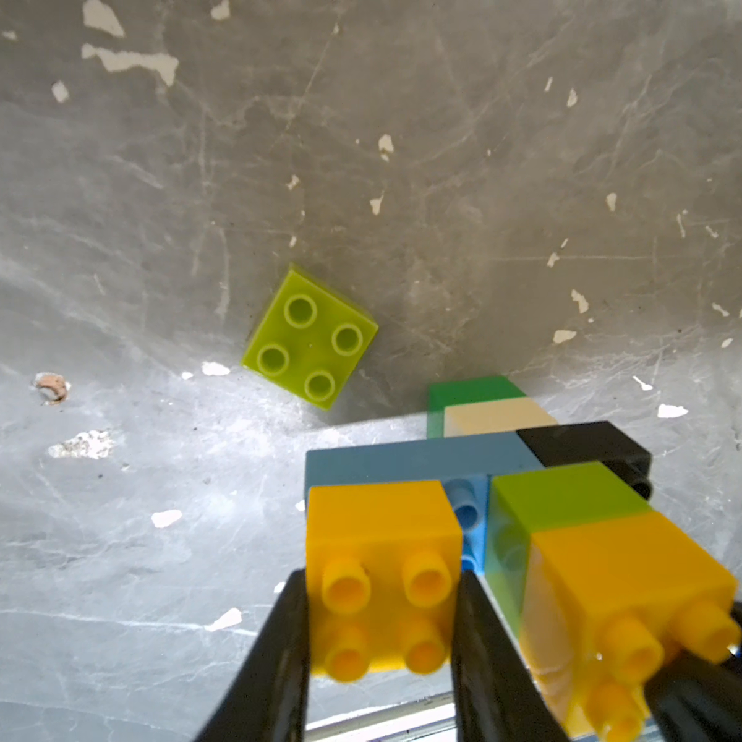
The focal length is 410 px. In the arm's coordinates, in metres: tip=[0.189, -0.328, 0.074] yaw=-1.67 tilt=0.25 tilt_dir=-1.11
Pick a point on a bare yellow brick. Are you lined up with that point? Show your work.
Bare yellow brick: pixel (380, 527)
Where the gripper would land: (373, 598)
Error right in the image ≈ 0.001 m
Error up in the image ≈ 0.020 m
Image right, in the arm's axes = (cos(yaw), sin(yaw)) = (cos(-1.67), sin(-1.67)) = (-0.099, -0.995)
Image up, in the arm's axes = (-sin(yaw), cos(yaw)) = (0.995, -0.099)
Move = error right × image right + error up × image up = 0.001 × (-0.099, -0.995) + 0.020 × (0.995, -0.099) = (0.020, -0.003) m
Target = tip + move = (0.189, -0.328) + (0.020, -0.003) = (0.209, -0.331) m
Distance to move = √(0.020² + (-0.003)²) = 0.02022 m
Lined up (within 0.02 m)? 0.02022 ≥ 0.02, so no
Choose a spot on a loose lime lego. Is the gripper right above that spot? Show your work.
Loose lime lego: pixel (310, 338)
Where the gripper would land: (373, 598)
Error right in the image ≈ -0.008 m
Error up in the image ≈ 0.044 m
Image right, in the arm's axes = (cos(yaw), sin(yaw)) = (cos(-1.67), sin(-1.67)) = (-0.099, -0.995)
Image up, in the arm's axes = (-sin(yaw), cos(yaw)) = (0.995, -0.099)
Move = error right × image right + error up × image up = -0.008 × (-0.099, -0.995) + 0.044 × (0.995, -0.099) = (0.045, 0.004) m
Target = tip + move = (0.189, -0.328) + (0.045, 0.004) = (0.234, -0.324) m
Distance to move = √(0.045² + 0.004²) = 0.045 m
Lined up (within 0.02 m)? 0.045 ≥ 0.02, so no
